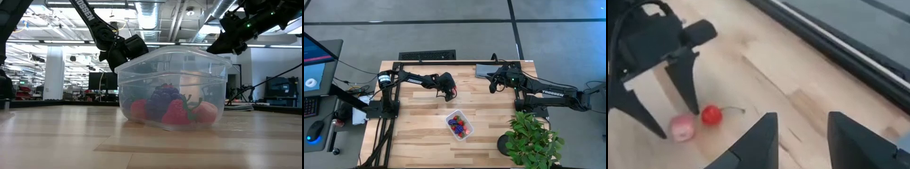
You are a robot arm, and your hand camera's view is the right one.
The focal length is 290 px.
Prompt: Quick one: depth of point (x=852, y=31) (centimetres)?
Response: Approx. 190.2 centimetres.

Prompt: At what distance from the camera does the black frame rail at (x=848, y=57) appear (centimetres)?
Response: Approx. 41.4 centimetres.

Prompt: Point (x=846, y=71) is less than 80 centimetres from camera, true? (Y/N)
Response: Y.

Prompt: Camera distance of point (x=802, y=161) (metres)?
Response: Approx. 0.323 metres.

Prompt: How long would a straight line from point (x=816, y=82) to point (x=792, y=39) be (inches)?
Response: Approx. 4.3 inches.

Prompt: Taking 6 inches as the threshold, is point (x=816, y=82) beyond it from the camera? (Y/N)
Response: Y.

